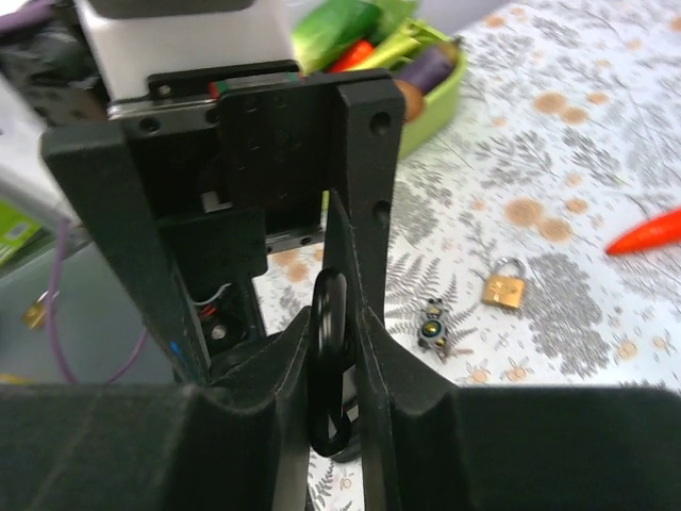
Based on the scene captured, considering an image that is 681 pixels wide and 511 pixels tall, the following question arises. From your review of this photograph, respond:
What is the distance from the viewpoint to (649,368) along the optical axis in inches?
14.01

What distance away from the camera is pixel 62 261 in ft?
2.416

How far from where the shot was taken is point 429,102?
1.686 feet

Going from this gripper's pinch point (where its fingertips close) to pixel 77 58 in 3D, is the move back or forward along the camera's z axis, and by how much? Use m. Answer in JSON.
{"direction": "forward", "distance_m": 0.058}

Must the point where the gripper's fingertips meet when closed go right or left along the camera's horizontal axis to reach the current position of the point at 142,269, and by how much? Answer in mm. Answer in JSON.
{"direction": "left", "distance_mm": 62}

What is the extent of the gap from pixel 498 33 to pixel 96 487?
2.579ft

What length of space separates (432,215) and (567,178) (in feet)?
0.523

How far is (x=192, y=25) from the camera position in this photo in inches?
4.79

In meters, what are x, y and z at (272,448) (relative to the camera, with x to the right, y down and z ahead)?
(-0.010, 0.029, 0.064)

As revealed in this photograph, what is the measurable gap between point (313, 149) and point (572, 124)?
1.608ft

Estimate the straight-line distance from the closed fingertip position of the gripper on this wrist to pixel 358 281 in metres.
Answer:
0.015

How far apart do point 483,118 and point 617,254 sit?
0.264 m

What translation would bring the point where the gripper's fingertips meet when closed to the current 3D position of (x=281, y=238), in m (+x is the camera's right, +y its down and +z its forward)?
(-0.027, -0.029, 0.049)

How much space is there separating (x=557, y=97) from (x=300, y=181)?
52.5 centimetres

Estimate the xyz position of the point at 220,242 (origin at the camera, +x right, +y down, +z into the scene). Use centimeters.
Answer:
(-5.0, -0.8, 17.6)

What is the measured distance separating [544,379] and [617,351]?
6.8 cm

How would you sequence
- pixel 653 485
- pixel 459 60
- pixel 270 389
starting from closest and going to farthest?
1. pixel 653 485
2. pixel 270 389
3. pixel 459 60

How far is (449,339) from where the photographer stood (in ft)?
1.415

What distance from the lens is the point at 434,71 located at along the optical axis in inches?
20.88

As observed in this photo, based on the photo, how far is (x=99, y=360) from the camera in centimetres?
59.6

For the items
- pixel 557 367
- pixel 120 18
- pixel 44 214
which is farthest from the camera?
pixel 44 214

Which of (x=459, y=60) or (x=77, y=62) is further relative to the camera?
(x=459, y=60)

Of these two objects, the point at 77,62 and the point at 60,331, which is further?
the point at 60,331

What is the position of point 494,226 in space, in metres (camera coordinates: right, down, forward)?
(0.177, -0.039, 0.482)

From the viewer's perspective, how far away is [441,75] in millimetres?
531

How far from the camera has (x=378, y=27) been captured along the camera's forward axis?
0.625 metres

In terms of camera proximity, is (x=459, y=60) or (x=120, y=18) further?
(x=459, y=60)
